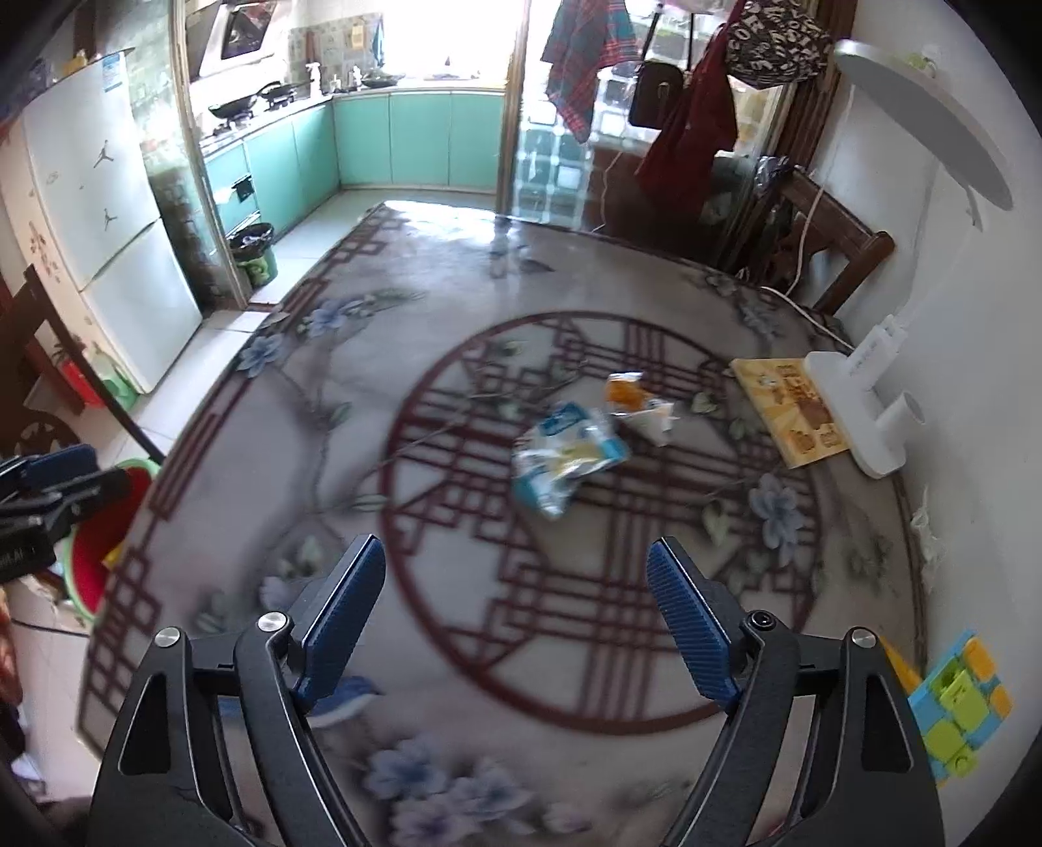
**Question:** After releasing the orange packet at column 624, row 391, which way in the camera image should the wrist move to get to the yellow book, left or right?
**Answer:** right

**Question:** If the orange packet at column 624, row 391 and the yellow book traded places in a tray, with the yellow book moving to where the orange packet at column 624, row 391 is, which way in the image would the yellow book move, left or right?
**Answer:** left

